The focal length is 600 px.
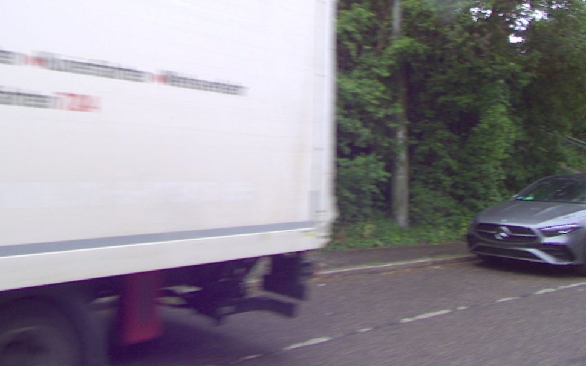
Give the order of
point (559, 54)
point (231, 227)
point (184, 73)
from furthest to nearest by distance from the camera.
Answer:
point (559, 54) > point (231, 227) > point (184, 73)

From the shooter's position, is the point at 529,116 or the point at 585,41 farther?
the point at 529,116

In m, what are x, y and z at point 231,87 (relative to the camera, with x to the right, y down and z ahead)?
(-0.40, -0.60, 3.88)

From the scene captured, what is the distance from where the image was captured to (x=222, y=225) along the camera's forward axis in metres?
3.87

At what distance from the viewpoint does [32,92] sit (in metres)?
2.77

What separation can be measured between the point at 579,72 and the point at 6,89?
49.2 feet

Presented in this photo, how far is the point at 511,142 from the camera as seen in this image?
14823mm

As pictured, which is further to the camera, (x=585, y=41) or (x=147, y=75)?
(x=585, y=41)

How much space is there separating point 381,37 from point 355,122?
9.36 feet

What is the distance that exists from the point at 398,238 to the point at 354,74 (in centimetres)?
326

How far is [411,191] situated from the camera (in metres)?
13.5

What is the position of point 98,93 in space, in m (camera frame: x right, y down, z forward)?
(-1.06, -0.47, 3.13)

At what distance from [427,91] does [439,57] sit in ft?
7.63

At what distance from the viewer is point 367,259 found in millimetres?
9598

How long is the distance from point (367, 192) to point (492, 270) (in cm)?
368

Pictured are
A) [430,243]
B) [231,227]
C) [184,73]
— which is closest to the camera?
[184,73]

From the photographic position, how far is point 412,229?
514 inches

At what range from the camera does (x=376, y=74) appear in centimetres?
1271

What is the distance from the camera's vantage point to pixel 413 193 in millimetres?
13988

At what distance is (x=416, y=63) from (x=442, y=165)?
2.81 m

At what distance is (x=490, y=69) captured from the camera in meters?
13.1

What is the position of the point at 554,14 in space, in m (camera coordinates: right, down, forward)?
(5.16, -3.28, 12.96)

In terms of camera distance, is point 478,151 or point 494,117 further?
point 478,151
